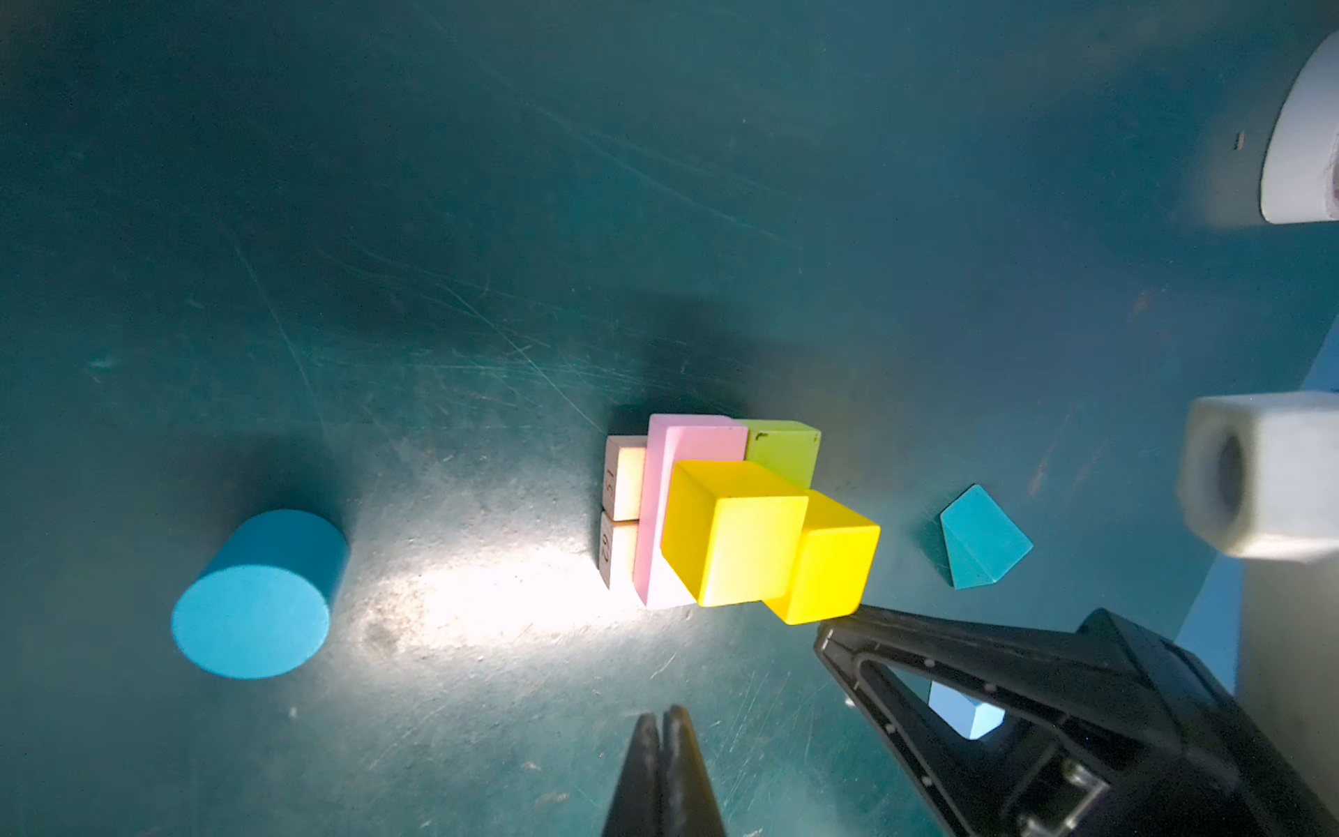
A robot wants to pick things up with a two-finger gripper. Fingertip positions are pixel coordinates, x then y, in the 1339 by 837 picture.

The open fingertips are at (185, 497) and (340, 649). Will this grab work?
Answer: Yes

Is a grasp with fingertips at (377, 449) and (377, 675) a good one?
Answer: No

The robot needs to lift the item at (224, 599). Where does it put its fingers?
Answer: [[165, 537], [381, 604]]

